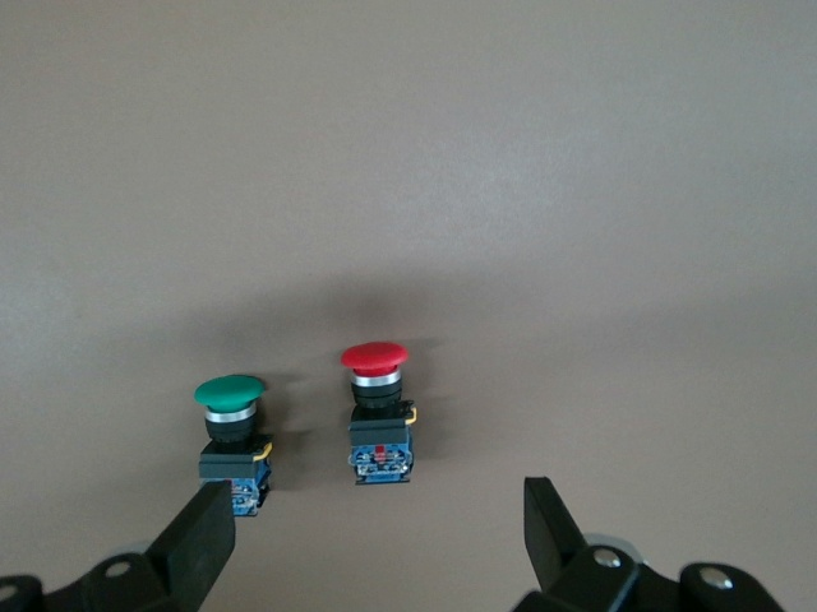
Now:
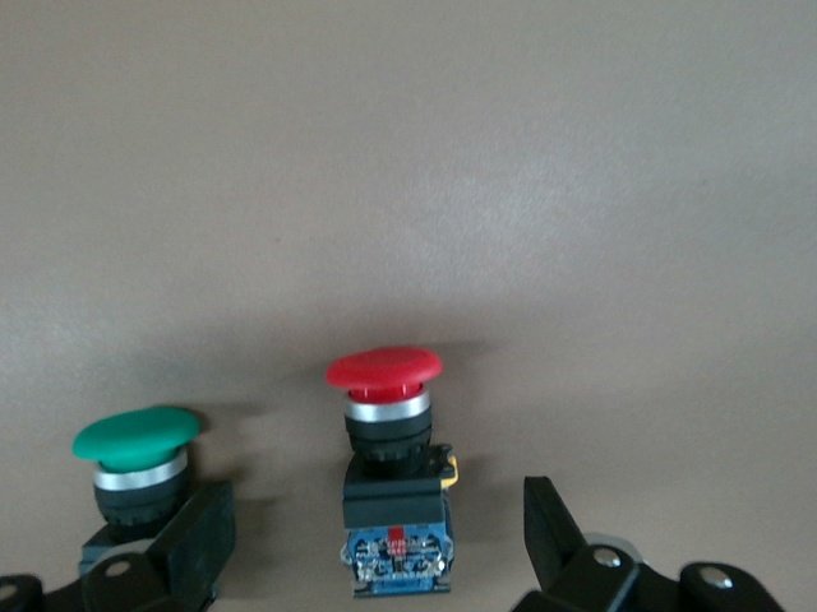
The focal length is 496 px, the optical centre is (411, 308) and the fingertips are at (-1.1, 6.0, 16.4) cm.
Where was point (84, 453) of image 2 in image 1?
[200, 400]
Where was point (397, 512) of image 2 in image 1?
[380, 437]
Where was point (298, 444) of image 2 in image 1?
[322, 398]
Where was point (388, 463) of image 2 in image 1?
[376, 409]
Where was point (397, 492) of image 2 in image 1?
[381, 426]
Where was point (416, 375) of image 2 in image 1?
[393, 360]
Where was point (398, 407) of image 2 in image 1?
[382, 378]
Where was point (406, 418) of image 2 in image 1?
[386, 385]
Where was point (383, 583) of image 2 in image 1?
[372, 476]
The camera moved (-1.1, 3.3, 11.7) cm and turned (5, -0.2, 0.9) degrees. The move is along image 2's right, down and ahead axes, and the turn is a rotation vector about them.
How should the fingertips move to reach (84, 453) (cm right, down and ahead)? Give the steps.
Match in image 1: (200, 400)
Lens distortion: small
Corrected for the turn = (200, 400) rotated by (-5, 0.2, -0.9) degrees = (200, 449)
Shift in x = 200 - 84 = 116 px
Pixels from centre = 200 - 411 = -211 px
Depth = (focal length * move right - pixels from centre * move ahead) / shift = (496 * (-1.1) - (-211) * 11.7) / 116 = (-545.6 - (-2468.7)) / 116 = 1923.1 / 116 = 16.6 cm
Right of the camera: about -11.1 cm
Down from the camera: about 4.9 cm
Offset = (right, down, depth) - fingertips = (-11.1, 4.9, 16.6) - (-1.1, 6.0, 16.4) = (-10.0, -1.1, 0.2) cm
Between the fingers? no
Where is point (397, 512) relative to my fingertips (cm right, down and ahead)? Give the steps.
Match in image 1: (380, 437)
Lens distortion: small
Corrected for the turn = (380, 437) rotated by (-5, 0.2, -0.9) degrees = (383, 485)
Shift in y = 485 - 512 = -27 px
Pixels from centre = 485 - 308 = 177 px
Depth = (focal length * move down - pixels from centre * move ahead) / shift = (496 * 3.3 - 177 * 11.7) / (-27) = (1636.8 - 2070.9) / (-27) = -434.1 / (-27) = 16.1 cm
Right of the camera = (x - centre x) * depth / focal length = (397 - 411) * 16.1 / 496 = -0.5 cm
Down from the camera = (y - centre y) * depth / focal length = (512 - 308) * 16.1 / 496 = 6.6 cm
Offset = (right, down, depth) - fingertips = (-0.5, 6.6, 16.1) - (-1.1, 6.0, 16.4) = (0.6, 0.6, -0.3) cm
Between the fingers? yes
